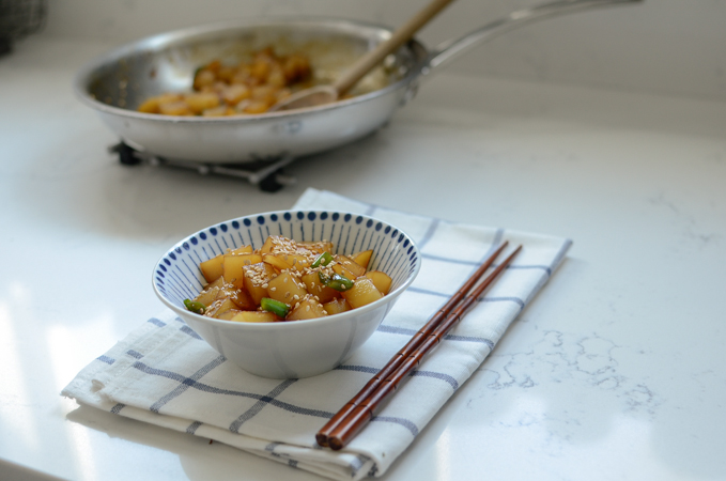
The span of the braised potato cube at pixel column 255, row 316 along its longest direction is 2.5cm.
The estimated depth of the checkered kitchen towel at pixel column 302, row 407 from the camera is 51.6cm.
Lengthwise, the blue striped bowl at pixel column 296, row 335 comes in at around 12.9cm.
